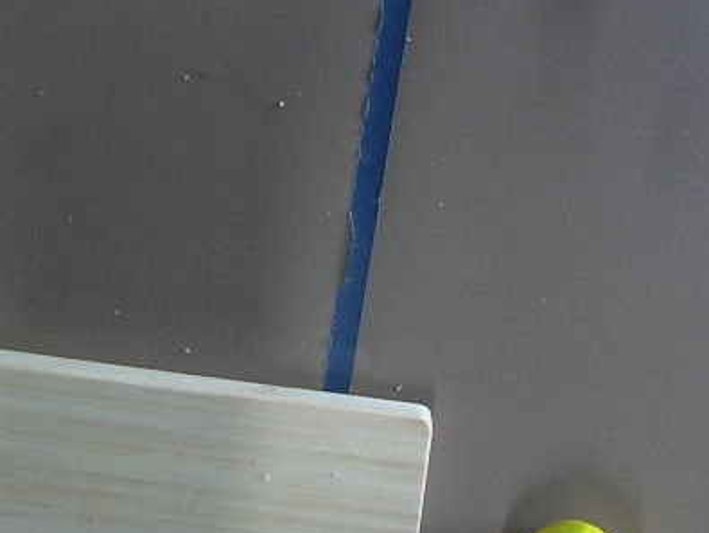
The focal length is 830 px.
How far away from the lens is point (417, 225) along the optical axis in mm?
296

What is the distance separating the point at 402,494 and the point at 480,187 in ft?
0.373

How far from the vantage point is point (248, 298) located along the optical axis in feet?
1.004

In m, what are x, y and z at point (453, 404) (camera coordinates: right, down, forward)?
(0.036, 0.051, 0.306)

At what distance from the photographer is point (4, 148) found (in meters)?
0.305

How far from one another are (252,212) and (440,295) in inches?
2.90

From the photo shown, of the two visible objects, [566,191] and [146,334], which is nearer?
[566,191]

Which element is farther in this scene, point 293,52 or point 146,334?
point 146,334

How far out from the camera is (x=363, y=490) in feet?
0.990

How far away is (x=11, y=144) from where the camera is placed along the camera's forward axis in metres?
0.305

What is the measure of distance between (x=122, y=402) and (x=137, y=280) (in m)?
0.043

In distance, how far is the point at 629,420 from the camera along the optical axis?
0.301 metres

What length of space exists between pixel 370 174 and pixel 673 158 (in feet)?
0.353

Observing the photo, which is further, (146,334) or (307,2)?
(146,334)

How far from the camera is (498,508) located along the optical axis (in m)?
0.311

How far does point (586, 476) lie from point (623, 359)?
4.7 centimetres

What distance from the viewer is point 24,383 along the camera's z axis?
0.995ft

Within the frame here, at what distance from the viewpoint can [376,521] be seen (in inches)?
11.94

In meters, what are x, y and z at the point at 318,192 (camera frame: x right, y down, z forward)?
(-0.013, -0.026, 0.297)

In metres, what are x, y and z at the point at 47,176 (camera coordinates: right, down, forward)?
(-0.108, -0.032, 0.305)

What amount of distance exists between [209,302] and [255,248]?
26 mm
